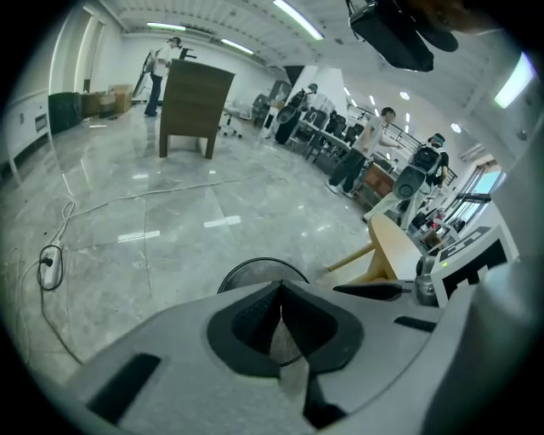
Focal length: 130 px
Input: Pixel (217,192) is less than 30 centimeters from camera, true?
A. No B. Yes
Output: A. No
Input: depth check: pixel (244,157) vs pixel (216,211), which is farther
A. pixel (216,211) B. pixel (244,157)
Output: B. pixel (244,157)
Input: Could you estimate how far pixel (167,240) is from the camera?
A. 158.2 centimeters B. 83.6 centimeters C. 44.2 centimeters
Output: C. 44.2 centimeters
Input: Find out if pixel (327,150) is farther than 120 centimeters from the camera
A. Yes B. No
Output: A. Yes
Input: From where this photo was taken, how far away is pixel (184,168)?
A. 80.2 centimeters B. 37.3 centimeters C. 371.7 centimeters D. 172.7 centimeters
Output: A. 80.2 centimeters
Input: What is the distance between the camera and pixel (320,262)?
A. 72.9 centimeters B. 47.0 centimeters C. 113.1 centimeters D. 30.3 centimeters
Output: A. 72.9 centimeters
